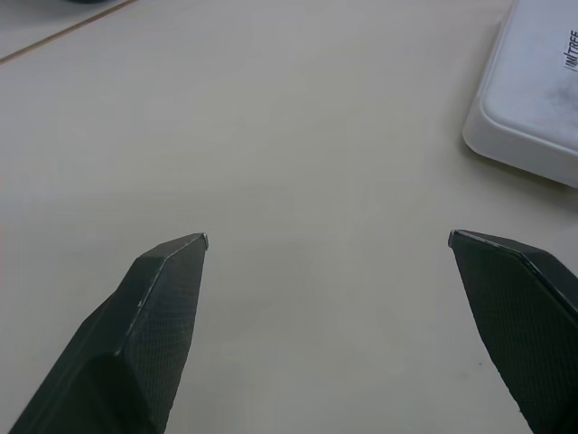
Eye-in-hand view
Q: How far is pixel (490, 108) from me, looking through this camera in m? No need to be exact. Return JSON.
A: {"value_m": 0.20}
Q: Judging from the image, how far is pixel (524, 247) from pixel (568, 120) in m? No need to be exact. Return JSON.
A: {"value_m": 0.17}
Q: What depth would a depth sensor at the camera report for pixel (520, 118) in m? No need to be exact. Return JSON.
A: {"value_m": 0.19}
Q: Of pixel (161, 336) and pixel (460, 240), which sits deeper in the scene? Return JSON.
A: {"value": "pixel (460, 240)"}
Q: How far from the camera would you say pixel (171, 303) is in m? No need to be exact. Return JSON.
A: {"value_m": 0.07}
